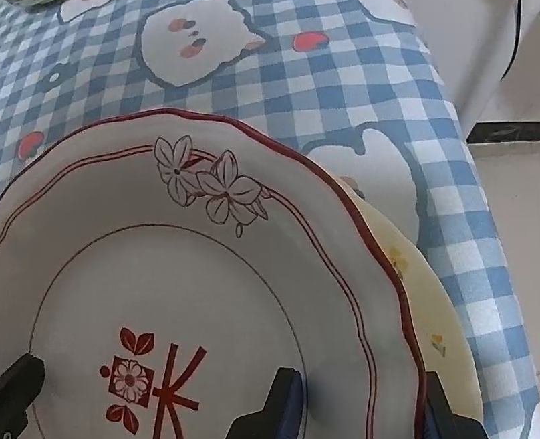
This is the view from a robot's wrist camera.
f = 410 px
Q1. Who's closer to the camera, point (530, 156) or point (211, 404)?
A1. The closer one is point (211, 404).

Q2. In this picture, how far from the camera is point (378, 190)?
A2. Somewhere near 191 millimetres.

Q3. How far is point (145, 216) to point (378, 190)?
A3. I get 108 millimetres.

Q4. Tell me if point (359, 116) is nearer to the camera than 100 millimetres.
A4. no

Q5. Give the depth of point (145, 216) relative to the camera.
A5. 142 millimetres or so.

